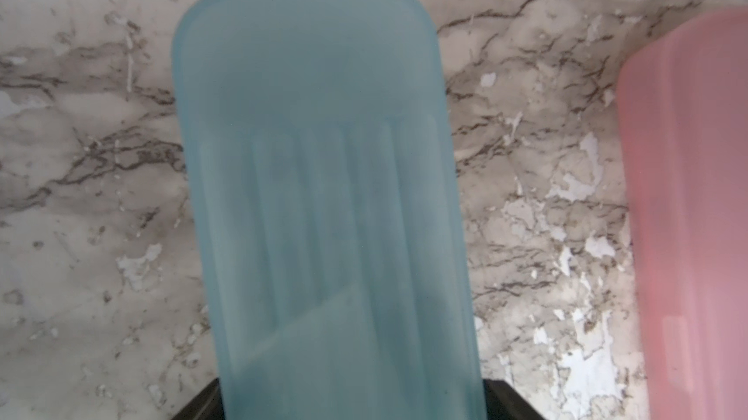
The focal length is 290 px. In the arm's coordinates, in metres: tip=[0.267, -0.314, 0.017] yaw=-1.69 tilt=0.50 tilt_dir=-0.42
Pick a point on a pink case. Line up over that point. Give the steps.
Pink case: at (704, 237)
Going straight down, the gripper lands at: (353, 381)
Offset right in the image ≈ 0.111 m
Offset up in the image ≈ 0.048 m
Image right, in the arm's axes = (cos(yaw), sin(yaw)) = (cos(-1.69), sin(-1.69)) = (-0.119, -0.993)
Image up, in the arm's axes = (-sin(yaw), cos(yaw)) = (0.993, -0.119)
Move = offset right × image right + offset up × image up = 0.111 × (-0.119, -0.993) + 0.048 × (0.993, -0.119) = (0.034, -0.116) m
Target = tip + move = (0.267, -0.314) + (0.034, -0.116) = (0.301, -0.430) m
Distance to move = √(0.034² + (-0.116)²) = 0.121 m
Already lined up (within 0.02 m)? 0.121 ≥ 0.02, so no
